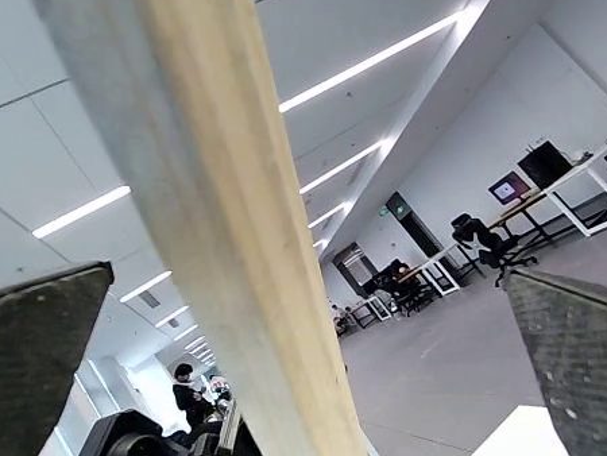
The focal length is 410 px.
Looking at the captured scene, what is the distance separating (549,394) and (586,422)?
11 millimetres

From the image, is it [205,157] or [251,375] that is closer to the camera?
[205,157]

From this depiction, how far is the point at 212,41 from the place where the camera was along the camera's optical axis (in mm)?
77

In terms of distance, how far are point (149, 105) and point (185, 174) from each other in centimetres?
1.3

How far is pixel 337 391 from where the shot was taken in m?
0.137

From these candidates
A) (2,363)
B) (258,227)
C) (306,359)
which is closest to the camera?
(2,363)

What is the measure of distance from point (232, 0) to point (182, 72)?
1.15 inches

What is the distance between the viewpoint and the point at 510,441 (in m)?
0.677

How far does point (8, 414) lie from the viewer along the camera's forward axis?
0.064 metres

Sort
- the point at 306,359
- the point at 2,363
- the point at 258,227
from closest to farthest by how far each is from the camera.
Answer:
the point at 2,363 < the point at 258,227 < the point at 306,359

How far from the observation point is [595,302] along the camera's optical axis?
0.067 meters

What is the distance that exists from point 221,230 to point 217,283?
1.5 centimetres

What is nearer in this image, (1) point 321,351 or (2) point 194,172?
(2) point 194,172

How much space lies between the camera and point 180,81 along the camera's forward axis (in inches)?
2.72

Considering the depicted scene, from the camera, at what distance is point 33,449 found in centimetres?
6.9

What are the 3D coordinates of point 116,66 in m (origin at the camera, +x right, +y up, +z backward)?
(-0.031, 0.027, -0.070)

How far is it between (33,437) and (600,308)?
0.321 ft

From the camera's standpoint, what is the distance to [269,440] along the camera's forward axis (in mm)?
137

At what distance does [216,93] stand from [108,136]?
2.2 cm

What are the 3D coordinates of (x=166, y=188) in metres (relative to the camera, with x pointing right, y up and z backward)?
(-0.026, 0.008, -0.079)

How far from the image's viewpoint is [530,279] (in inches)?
3.32

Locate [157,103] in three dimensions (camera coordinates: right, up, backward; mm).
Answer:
(-25, 21, -71)
